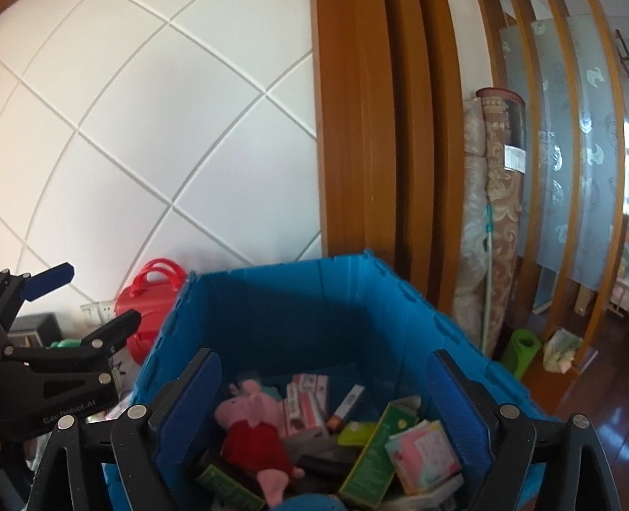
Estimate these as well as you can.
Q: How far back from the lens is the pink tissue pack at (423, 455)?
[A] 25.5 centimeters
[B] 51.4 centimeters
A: [A]
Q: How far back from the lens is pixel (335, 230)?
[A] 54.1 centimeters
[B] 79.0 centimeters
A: [B]
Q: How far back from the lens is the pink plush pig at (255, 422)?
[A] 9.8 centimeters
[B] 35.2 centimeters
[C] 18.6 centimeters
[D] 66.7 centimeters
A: [B]
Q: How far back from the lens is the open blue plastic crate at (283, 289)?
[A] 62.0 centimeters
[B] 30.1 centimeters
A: [A]
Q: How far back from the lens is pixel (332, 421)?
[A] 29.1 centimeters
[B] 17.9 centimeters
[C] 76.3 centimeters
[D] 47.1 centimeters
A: [D]
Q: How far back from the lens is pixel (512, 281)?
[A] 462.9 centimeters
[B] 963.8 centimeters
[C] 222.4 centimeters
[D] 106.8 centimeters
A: [D]
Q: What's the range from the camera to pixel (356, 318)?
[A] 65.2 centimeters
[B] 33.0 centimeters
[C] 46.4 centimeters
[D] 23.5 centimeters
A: [A]
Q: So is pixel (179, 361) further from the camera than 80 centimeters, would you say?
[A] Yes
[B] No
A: [B]
